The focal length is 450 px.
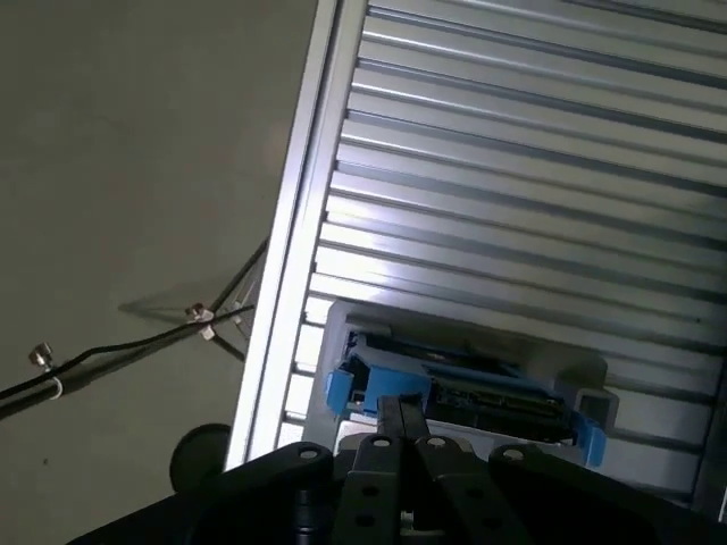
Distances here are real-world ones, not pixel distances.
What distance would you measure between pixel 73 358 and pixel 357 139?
116.9 centimetres

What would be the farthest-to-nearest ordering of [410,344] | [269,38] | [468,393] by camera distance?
[269,38] → [410,344] → [468,393]

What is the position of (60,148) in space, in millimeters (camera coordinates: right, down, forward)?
(-791, -329, 1142)

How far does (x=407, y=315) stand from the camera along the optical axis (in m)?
0.343

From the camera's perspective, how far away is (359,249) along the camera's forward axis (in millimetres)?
344

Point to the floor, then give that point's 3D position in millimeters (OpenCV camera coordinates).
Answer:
(124, 227), at (-626, -123, 1146)

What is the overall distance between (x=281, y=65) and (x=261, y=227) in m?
0.418

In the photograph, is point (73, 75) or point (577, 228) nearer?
point (577, 228)

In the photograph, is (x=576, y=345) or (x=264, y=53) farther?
(x=264, y=53)

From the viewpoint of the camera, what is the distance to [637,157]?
0.336 m

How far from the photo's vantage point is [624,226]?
33.9cm

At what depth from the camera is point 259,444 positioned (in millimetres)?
349

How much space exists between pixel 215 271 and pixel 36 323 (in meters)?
0.496

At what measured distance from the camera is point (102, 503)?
3.922 feet

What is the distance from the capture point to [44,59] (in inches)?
44.84

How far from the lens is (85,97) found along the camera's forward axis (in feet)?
3.735

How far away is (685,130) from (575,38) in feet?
0.359

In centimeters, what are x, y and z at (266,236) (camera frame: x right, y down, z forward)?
(-25.5, -9.8, 114.3)
